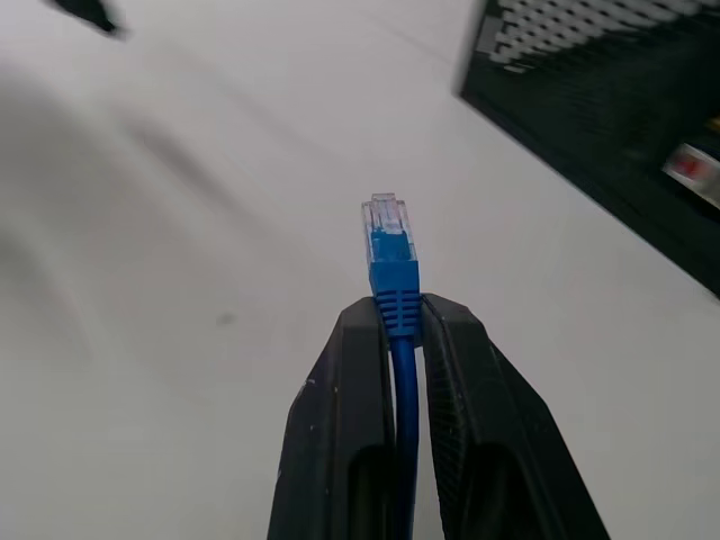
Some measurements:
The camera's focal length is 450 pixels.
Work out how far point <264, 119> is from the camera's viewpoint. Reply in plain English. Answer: Estimated at 235 mm.
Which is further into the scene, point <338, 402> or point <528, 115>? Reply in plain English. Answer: Point <528, 115>.
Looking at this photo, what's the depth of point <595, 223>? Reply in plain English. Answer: That's 211 mm.
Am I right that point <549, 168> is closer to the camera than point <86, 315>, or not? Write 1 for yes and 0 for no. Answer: 0
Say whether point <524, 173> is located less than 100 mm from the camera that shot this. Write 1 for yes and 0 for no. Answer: 0
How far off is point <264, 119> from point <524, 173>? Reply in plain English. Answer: Estimated: 139 mm.
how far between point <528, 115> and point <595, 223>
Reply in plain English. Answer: My estimate is 65 mm.
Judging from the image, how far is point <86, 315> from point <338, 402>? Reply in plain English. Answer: 134 mm or so.
